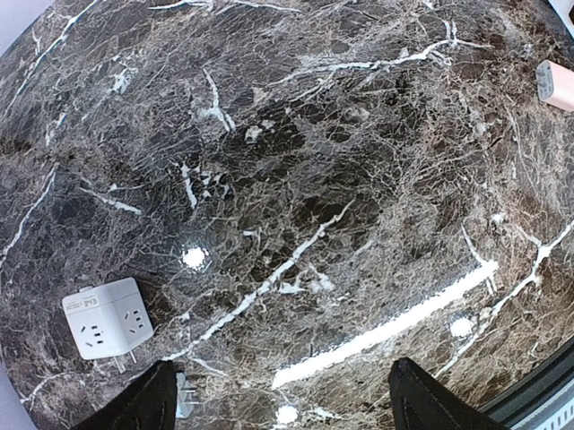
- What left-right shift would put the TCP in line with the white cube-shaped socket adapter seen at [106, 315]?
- Just about 0.137 metres left.
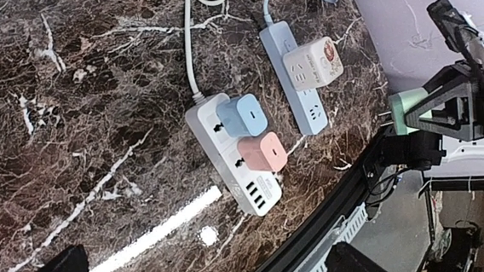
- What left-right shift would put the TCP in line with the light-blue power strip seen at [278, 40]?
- Just about 0.100 metres right.
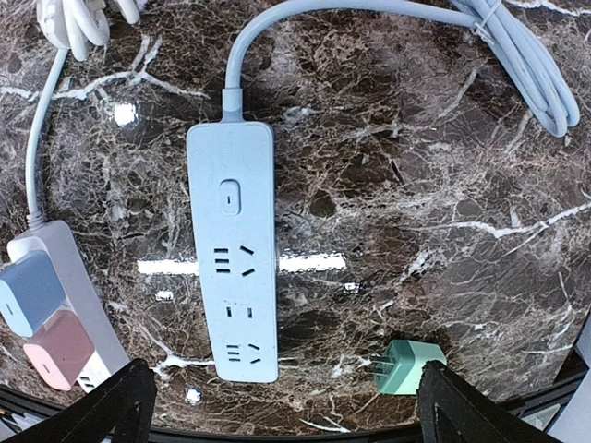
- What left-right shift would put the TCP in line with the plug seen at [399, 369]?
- Just about 0.080 metres right.
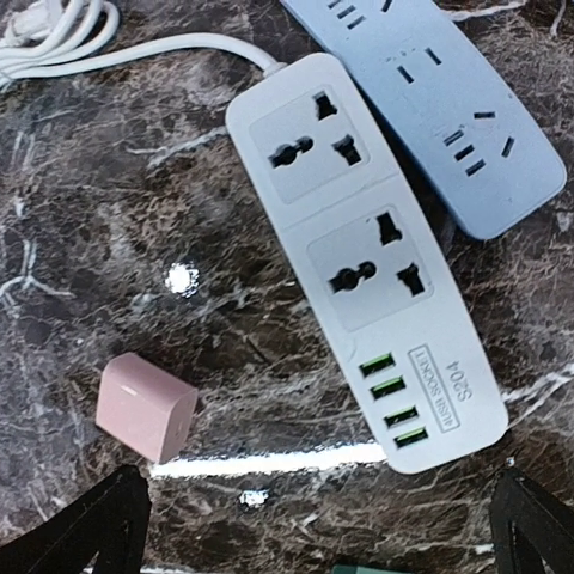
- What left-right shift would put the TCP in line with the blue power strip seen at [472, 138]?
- Just about 0.051 metres right.
